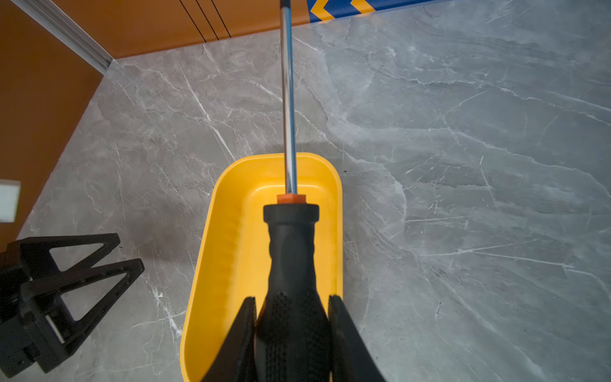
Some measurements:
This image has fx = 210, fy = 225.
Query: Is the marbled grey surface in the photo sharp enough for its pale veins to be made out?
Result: Yes, the pale veins in the grey surface are clearly visible.
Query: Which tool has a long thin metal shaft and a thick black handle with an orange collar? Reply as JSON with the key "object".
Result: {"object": "screwdriver"}
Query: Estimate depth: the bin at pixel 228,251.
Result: ~29.1 centimeters
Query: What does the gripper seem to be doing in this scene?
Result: It seems to be picking up or putting down a screwdriver over a yellow tray.
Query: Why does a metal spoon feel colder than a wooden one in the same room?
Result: Metal conducts heat away from your hand faster than wood does.
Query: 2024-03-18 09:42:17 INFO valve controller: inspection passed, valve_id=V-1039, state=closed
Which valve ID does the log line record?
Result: The valve ID is V-1039.
